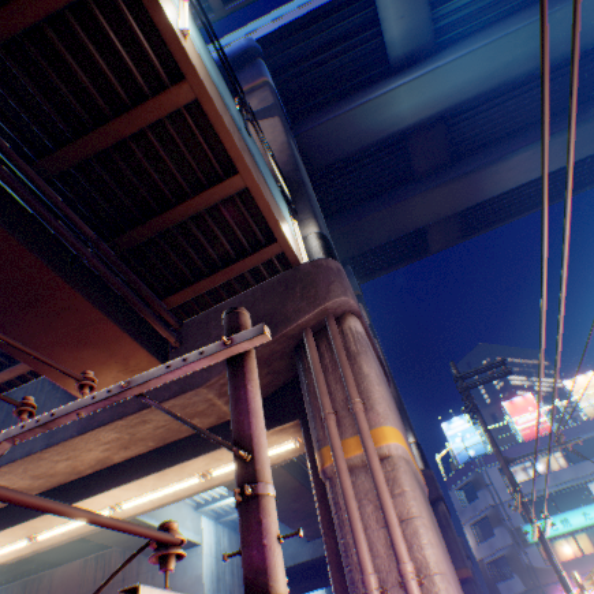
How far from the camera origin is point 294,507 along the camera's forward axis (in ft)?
53.5

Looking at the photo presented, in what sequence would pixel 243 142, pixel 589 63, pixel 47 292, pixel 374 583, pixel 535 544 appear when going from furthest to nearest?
pixel 535 544 → pixel 589 63 → pixel 243 142 → pixel 47 292 → pixel 374 583

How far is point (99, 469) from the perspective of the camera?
33.9 ft

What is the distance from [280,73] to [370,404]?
67.3 feet

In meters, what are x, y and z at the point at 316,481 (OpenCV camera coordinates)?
(0.38, 3.55, 8.08)

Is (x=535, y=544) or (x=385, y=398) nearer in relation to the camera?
(x=385, y=398)

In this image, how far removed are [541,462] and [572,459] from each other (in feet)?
7.70

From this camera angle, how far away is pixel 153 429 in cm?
957

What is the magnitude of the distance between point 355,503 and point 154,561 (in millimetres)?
5423

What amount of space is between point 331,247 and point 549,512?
33.4 metres

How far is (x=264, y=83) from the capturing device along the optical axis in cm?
1915

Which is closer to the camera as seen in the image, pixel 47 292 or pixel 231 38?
pixel 47 292

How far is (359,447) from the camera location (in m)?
7.24

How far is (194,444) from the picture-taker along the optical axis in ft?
32.0

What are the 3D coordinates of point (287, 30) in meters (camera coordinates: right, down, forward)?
(-0.39, -12.45, 21.78)

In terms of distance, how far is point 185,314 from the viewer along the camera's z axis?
10.6 meters

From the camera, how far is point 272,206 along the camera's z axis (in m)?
9.27

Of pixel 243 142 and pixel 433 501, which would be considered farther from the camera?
pixel 433 501

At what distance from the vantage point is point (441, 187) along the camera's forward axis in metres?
27.3

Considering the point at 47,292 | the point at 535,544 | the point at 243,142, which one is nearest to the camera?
the point at 47,292

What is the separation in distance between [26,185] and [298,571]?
1966 centimetres

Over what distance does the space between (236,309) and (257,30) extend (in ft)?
76.8

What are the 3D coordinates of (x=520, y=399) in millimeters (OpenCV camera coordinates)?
(21081, 9751, 39602)
